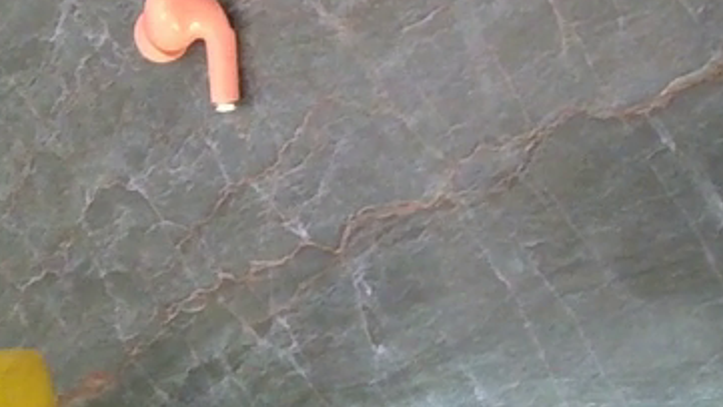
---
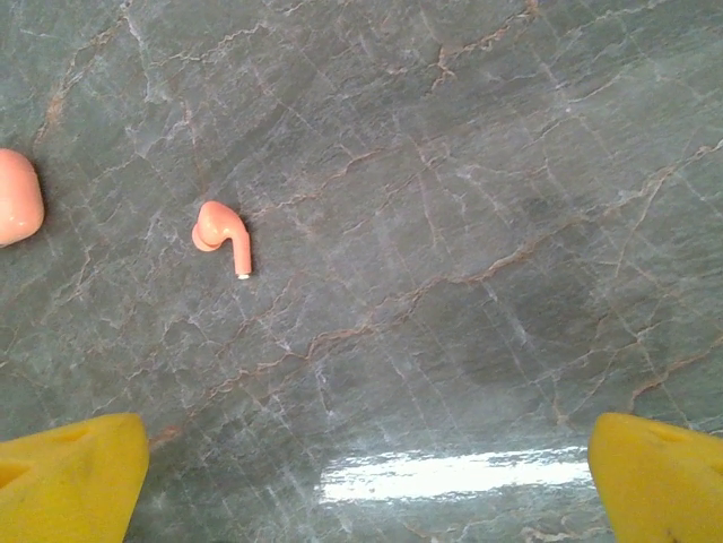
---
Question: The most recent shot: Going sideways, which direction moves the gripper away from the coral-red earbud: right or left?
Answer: Right.

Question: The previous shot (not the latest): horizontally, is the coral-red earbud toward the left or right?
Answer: Left.

